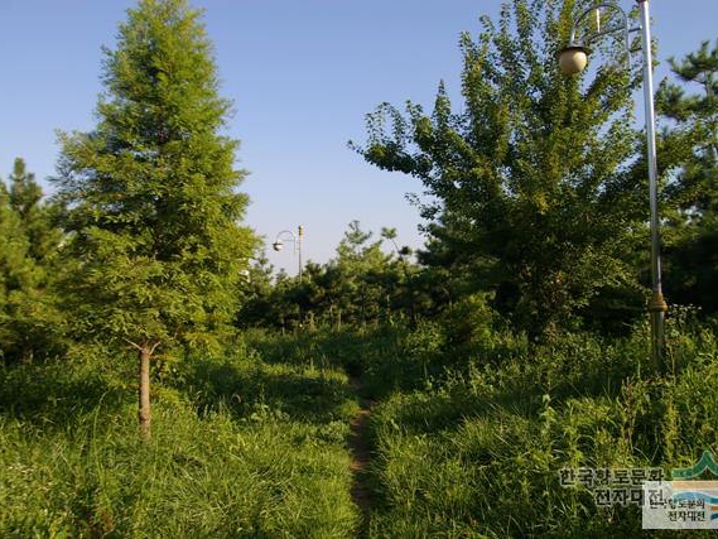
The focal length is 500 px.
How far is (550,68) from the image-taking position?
7640mm

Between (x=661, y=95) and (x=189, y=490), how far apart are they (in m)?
10.4

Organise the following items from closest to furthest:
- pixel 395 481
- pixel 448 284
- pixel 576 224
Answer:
pixel 395 481 → pixel 576 224 → pixel 448 284

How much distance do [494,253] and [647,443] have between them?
12.5ft

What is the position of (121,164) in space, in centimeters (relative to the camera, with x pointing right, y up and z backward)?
(-259, 114, -550)

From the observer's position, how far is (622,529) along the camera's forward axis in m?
3.54

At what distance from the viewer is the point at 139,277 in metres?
5.24

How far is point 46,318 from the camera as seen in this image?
216 inches

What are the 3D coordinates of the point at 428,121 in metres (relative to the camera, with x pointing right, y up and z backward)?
(1.11, 2.34, -7.89)

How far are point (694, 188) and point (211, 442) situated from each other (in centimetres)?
732

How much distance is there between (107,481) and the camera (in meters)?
4.39

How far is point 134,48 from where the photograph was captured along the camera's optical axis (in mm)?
5812

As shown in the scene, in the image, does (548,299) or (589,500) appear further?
(548,299)

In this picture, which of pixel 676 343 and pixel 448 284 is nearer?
pixel 676 343

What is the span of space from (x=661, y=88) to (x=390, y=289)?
11442 mm

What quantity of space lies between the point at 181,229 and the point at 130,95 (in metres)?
1.63

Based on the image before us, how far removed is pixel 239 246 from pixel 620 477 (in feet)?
14.9

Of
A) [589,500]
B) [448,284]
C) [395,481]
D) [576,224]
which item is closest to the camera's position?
[589,500]

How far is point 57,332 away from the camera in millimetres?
5637

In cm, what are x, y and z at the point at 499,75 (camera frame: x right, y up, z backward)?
(226, 313, -799)

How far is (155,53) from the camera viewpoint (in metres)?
5.83

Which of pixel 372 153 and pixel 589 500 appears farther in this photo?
pixel 372 153

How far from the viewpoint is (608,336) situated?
862 centimetres
